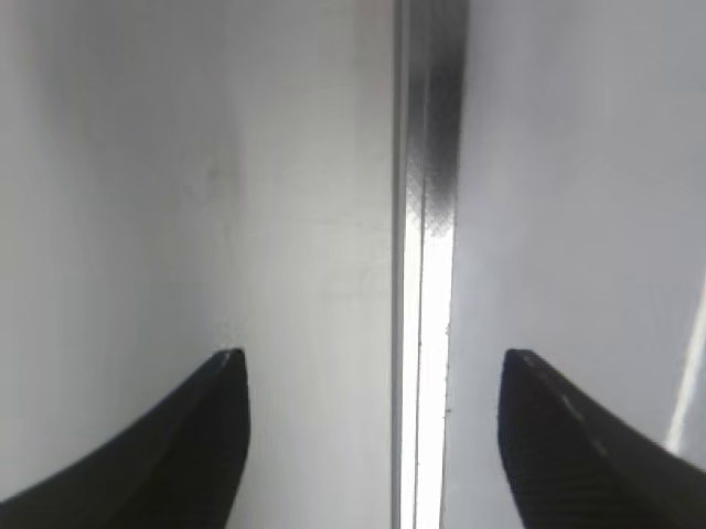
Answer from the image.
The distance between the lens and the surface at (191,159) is 177 mm.
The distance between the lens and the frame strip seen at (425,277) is 187 mm.
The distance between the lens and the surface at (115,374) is 209 mm.
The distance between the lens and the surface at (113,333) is 202 mm.
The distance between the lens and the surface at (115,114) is 172 mm.
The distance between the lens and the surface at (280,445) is 221 mm.
